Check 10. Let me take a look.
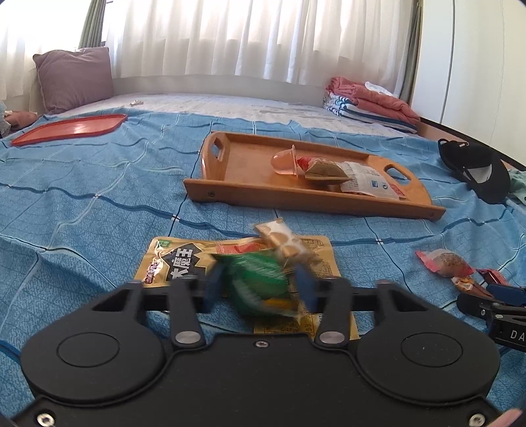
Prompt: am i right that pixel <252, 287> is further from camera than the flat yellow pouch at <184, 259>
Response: No.

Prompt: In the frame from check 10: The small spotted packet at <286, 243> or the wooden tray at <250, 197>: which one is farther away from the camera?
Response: The wooden tray.

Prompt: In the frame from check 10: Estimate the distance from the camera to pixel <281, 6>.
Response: Roughly 1.220 m.

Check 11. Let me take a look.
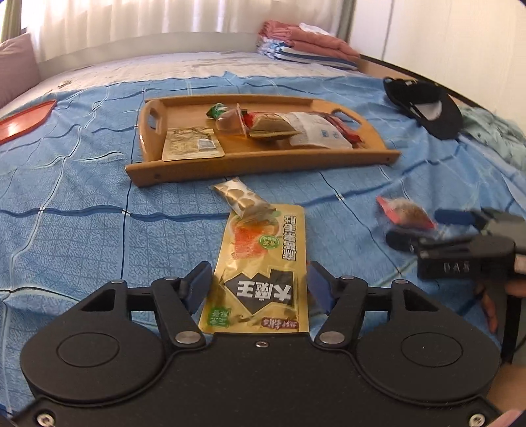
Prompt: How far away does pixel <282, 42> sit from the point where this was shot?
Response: Roughly 1.143 m.

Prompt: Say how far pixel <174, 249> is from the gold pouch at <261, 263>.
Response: Roughly 0.071 m.

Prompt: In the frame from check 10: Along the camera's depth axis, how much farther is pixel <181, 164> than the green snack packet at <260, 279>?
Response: Roughly 0.219 m.

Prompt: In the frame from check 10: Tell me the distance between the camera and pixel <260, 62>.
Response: Roughly 1.430 m.

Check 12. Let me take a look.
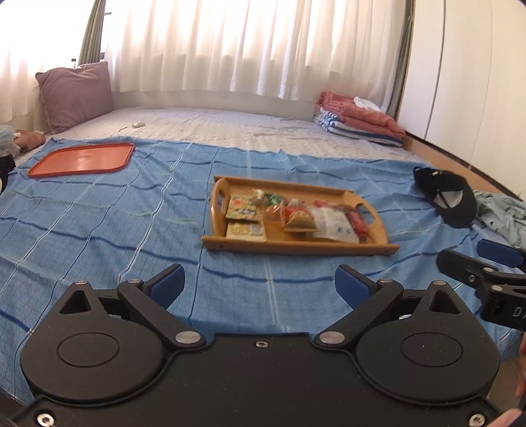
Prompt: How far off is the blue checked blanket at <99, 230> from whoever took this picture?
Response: Roughly 0.377 m.

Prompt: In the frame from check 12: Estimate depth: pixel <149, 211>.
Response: Roughly 0.452 m.

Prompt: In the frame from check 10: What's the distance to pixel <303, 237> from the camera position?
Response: Roughly 0.226 m.

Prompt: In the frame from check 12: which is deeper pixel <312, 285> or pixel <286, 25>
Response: Pixel <286, 25>.

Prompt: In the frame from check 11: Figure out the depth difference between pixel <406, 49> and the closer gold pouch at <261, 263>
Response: Roughly 0.818 m.

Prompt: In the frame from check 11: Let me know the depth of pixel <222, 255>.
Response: Roughly 0.162 m.

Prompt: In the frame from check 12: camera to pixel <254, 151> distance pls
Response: Roughly 0.898 m.

